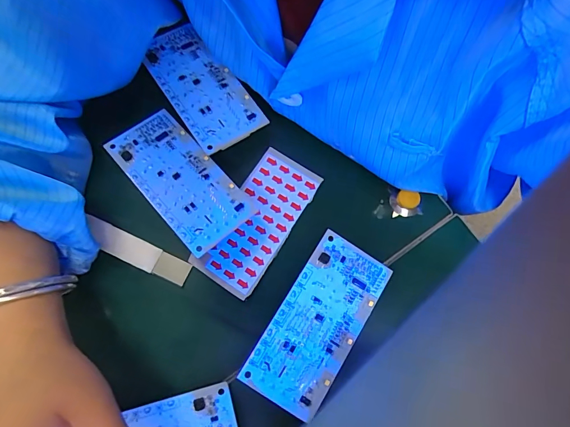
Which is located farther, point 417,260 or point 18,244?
point 417,260

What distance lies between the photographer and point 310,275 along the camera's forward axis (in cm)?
25.9

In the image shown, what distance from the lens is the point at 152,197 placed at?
0.886 ft

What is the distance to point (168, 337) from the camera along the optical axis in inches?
10.61

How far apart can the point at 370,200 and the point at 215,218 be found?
12.0cm

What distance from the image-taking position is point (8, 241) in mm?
211

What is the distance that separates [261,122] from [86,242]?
14.8 centimetres

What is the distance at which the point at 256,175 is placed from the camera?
29.8cm

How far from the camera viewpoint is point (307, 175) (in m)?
0.296

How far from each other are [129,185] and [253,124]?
0.377 ft

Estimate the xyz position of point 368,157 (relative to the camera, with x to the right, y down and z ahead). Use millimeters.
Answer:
(57, -38, 256)

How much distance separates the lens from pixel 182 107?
28.7 centimetres

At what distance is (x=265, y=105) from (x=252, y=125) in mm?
24

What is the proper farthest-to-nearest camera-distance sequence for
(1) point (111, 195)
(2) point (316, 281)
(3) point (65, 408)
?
(1) point (111, 195), (2) point (316, 281), (3) point (65, 408)

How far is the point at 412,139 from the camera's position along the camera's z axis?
229mm

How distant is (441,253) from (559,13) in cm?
17.6

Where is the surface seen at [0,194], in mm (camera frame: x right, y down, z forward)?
(-166, -11, 220)

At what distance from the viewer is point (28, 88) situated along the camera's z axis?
23.5 centimetres

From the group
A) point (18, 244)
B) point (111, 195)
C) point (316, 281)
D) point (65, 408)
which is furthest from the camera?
point (111, 195)

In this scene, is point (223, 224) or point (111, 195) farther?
point (111, 195)

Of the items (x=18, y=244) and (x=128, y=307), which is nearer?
(x=18, y=244)

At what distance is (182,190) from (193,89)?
0.082 metres

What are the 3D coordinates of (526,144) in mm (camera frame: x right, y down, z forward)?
(143, -41, 224)
